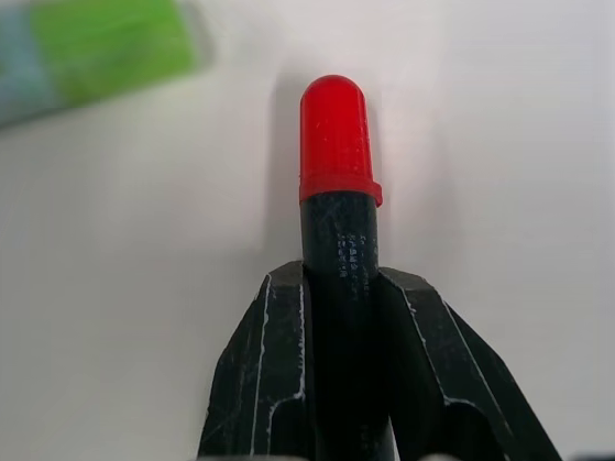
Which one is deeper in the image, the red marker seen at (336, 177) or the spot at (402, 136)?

the spot at (402, 136)

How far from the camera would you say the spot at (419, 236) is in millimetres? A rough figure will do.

112 millimetres

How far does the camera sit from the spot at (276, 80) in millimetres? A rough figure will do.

120 millimetres

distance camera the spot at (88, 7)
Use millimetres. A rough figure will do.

101 millimetres

